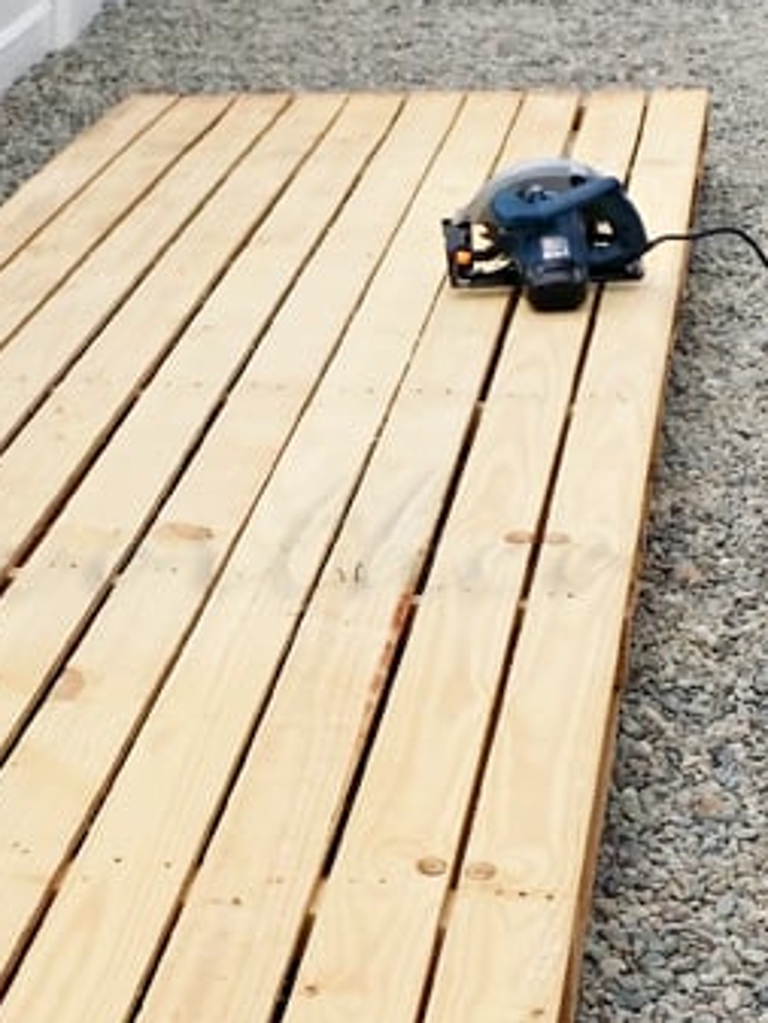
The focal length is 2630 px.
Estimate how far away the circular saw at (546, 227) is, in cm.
469.5
